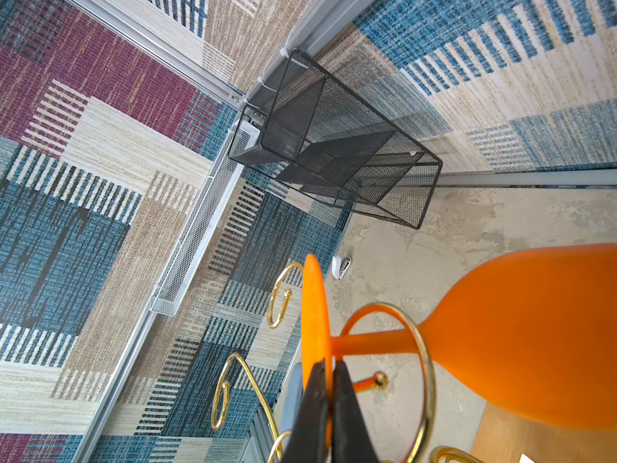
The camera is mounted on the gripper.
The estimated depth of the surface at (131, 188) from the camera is 641 millimeters.
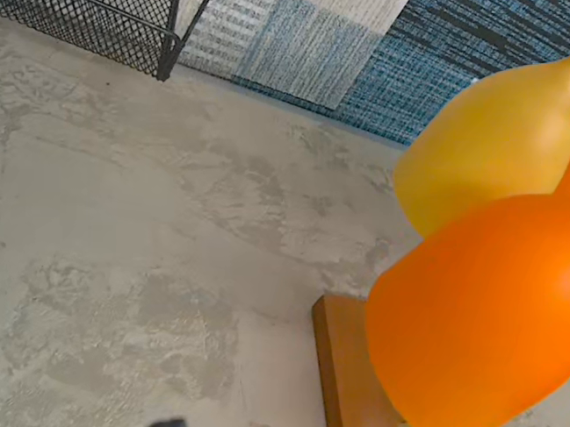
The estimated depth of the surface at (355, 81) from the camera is 653 millimeters.
